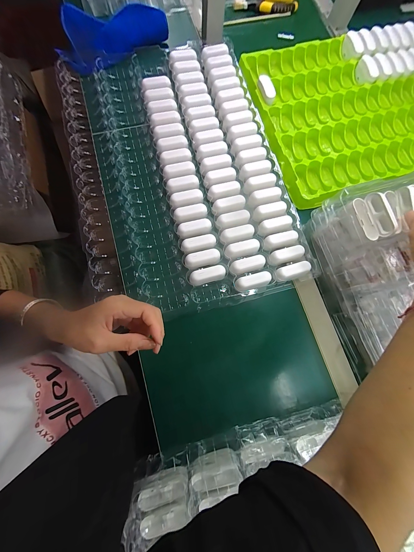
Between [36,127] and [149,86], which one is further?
[36,127]

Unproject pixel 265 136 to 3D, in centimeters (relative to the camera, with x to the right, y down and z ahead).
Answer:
(11.9, -28.7, 42.4)

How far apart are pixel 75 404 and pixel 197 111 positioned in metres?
0.551

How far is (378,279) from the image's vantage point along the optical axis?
318mm

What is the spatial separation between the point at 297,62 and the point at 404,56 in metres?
0.240

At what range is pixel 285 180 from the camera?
16.80 inches

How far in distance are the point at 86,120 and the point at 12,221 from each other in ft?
1.901

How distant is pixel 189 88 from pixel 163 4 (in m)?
0.285

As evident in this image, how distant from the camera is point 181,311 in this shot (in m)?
0.359

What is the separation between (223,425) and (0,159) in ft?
3.169

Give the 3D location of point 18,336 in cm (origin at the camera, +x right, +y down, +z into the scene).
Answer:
(-28.7, 9.3, 31.3)

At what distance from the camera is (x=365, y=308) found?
13.77 inches

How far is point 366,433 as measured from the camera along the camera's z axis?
6.83 inches

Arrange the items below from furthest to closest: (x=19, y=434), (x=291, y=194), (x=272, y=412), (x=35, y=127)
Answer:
(x=35, y=127), (x=291, y=194), (x=272, y=412), (x=19, y=434)

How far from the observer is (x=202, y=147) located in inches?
16.15

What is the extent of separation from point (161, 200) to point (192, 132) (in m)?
0.159

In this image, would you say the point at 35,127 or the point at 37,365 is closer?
the point at 37,365

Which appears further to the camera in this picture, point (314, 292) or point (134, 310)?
point (314, 292)

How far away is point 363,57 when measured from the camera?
465 millimetres

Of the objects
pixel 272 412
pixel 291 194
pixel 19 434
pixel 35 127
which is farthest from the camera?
pixel 35 127

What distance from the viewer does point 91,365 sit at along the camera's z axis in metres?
0.373

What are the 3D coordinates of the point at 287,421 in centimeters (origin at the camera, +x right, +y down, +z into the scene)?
(12.3, 22.1, 31.4)

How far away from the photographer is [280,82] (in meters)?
0.466
